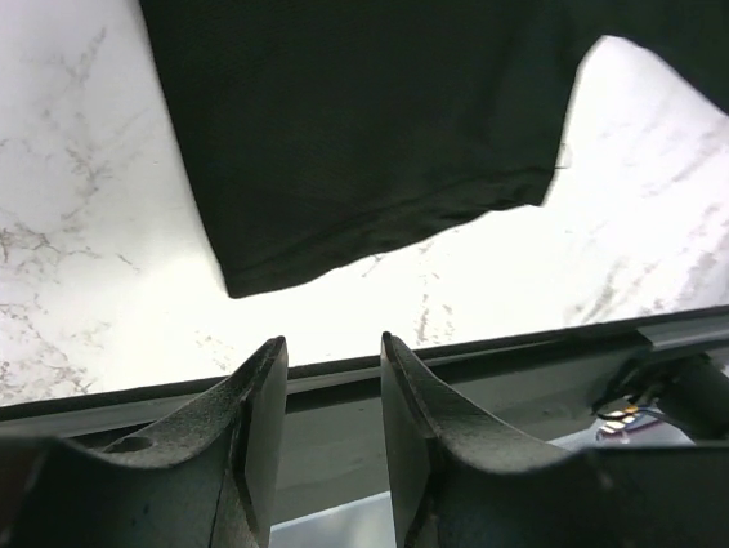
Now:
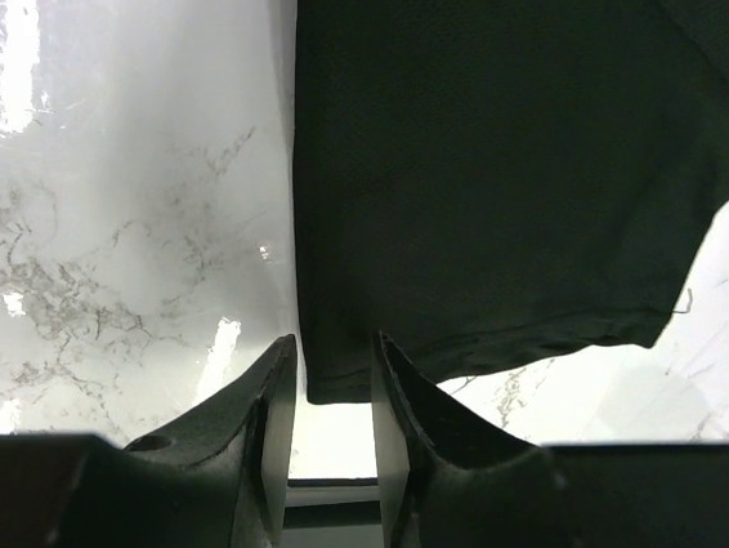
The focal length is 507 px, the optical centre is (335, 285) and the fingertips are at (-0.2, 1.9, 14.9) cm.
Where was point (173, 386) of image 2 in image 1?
[95, 299]
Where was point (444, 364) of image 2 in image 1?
[350, 244]
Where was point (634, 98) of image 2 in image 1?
out of view
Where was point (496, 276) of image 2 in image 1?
[382, 153]
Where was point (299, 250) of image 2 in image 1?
[183, 149]
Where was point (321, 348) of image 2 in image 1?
[227, 244]
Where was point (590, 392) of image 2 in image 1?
[499, 257]
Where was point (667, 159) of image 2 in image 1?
[521, 17]
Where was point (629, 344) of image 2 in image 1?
[525, 206]
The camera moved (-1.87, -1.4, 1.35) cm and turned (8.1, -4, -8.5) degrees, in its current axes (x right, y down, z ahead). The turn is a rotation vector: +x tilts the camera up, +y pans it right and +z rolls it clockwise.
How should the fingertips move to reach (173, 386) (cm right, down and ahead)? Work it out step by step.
In image 1: (95, 299)
Lens distortion: small
Without the rotation = (95, 299) rotated by (-8.1, 4, 8.5) degrees = (130, 337)
Shift in y = 337 - 386 = -49 px
Pixels from centre = 337 - 285 = 52 px
Depth = (focal length · move down - pixels from centre · move ahead) / shift = (507 · (-1.4) - 52 · 1.35) / (-49) = (-709.8 - 70.2) / (-49) = -780 / (-49) = 15.9 cm
Right of the camera = (x - centre x) · depth / focal length = (173 - 335) · 15.9 / 507 = -5.1 cm
Down from the camera = (y - centre y) · depth / focal length = (386 - 285) · 15.9 / 507 = 3.2 cm
Offset = (right, down, depth) - fingertips = (-5.1, 3.2, 15.9) - (-0.2, 1.9, 14.9) = (-4.9, 1.3, 1.0) cm
Would closing now pinch that exact spot? maybe
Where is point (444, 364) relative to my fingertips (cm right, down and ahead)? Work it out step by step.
In image 1: (350, 244)
Lens distortion: small
Without the rotation = (350, 244) rotated by (-8.1, 4, 8.5) degrees = (386, 321)
Shift in x = 386 - 444 = -58 px
Pixels from centre = 386 - 335 = 51 px
Depth = (focal length · move right - pixels from centre · move ahead) / shift = (507 · (-1.87) - 51 · 1.35) / (-58) = (-948.09 - 68.85) / (-58) = -1016.94 / (-58) = 17.5 cm
Right of the camera = (x - centre x) · depth / focal length = (444 - 335) · 17.5 / 507 = 3.8 cm
Down from the camera = (y - centre y) · depth / focal length = (364 - 285) · 17.5 / 507 = 2.7 cm
Offset = (right, down, depth) - fingertips = (3.8, 2.7, 17.5) - (-0.2, 1.9, 14.9) = (4.0, 0.8, 2.6) cm
Would closing now pinch that exact spot? no
